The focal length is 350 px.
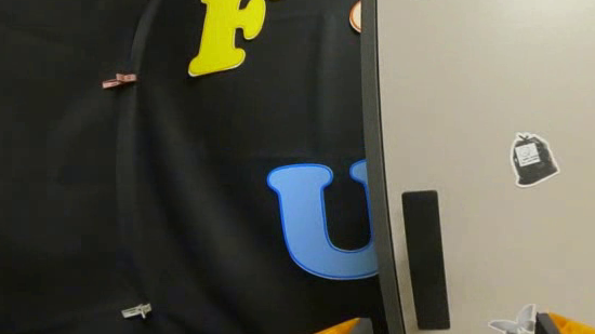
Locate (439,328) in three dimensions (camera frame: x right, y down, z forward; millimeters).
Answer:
(125, 185, 298)

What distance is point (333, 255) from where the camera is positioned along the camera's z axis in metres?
0.792

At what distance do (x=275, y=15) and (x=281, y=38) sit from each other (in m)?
0.087

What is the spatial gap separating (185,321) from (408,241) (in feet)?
2.785

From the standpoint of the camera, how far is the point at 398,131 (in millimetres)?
314

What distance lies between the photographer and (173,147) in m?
0.930

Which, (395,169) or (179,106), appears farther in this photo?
(179,106)

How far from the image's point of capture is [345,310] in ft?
2.599

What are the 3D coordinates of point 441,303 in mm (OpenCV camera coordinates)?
(127, 152, 296)

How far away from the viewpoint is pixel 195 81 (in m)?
0.935

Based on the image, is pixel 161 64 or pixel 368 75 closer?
pixel 368 75

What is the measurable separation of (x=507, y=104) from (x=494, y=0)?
0.124 m

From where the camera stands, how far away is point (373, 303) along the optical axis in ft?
2.518

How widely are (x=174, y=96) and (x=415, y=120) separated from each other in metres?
0.814

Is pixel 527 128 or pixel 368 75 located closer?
pixel 527 128

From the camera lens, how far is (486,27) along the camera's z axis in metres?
0.272

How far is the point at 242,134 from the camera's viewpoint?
0.883 meters
